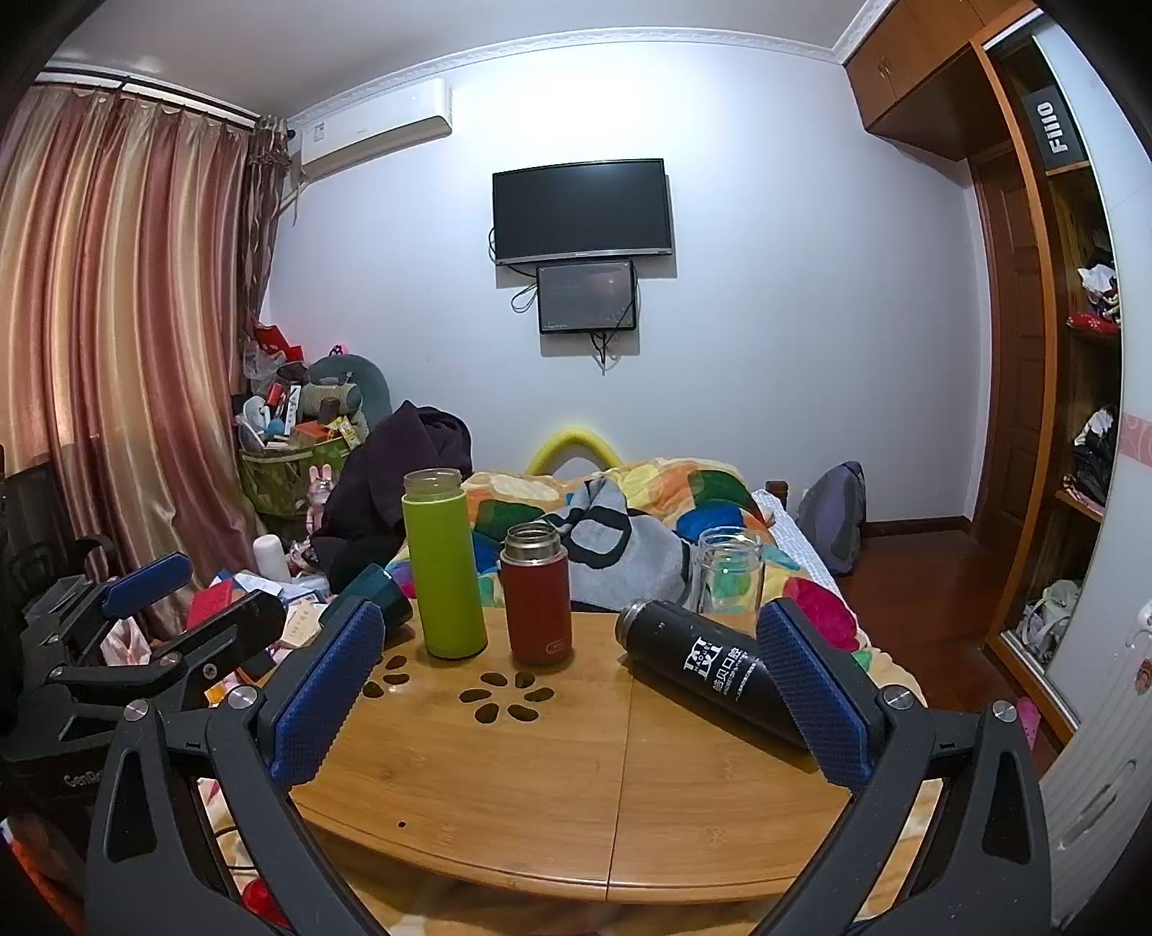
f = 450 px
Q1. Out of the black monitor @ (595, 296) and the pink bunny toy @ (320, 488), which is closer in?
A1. The pink bunny toy

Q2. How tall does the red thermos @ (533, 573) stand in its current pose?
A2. About 12.7 cm

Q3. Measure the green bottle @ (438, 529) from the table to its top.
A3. About 17.5 cm

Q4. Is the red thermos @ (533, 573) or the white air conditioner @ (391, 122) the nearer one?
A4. The red thermos

